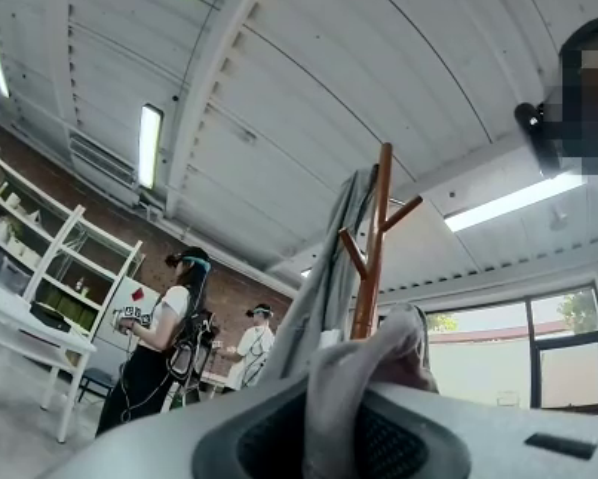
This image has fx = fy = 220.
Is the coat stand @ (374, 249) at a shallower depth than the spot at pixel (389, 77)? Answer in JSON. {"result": true}
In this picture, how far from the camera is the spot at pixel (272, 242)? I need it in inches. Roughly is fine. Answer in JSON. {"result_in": 141}
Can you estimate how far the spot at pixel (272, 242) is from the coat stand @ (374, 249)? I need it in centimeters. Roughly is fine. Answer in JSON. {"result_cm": 326}
